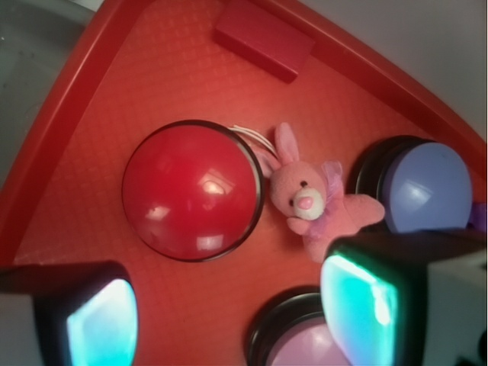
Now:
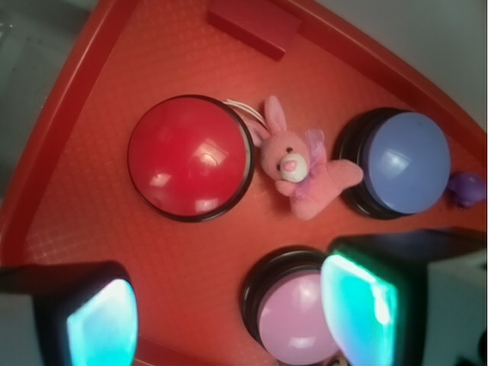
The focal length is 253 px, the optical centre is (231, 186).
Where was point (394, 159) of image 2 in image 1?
[414, 192]
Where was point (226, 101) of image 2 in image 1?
[232, 127]
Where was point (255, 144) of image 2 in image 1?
[265, 175]
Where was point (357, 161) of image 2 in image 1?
[376, 195]
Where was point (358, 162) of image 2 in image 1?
[378, 196]
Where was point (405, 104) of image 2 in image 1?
[423, 132]
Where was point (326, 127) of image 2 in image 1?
[341, 157]
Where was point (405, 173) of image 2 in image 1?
[426, 207]
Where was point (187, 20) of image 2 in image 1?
[191, 39]
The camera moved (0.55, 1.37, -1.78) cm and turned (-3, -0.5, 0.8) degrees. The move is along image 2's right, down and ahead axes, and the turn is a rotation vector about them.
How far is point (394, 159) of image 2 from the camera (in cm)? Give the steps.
Same point in image 1: (414, 192)
Lens distortion: too large to triangulate
Depth ≈ 16.7 cm
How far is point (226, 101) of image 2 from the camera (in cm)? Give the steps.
Same point in image 1: (232, 127)
Lens distortion: small
Without the rotation = (232, 127) rotated by (3, 0.5, -0.8) degrees = (233, 113)
Disparity in y = 113 − 101 = 12 px
Pixels from centre = 113 − 186 = -73 px
Depth = (focal length × move down − pixels from centre × move ahead) / disparity = (253 × 1.37 − (-73) × (-1.78)) / 12 = (346.61 − 129.94) / 12 = 216.67 / 12 = 18.1 cm
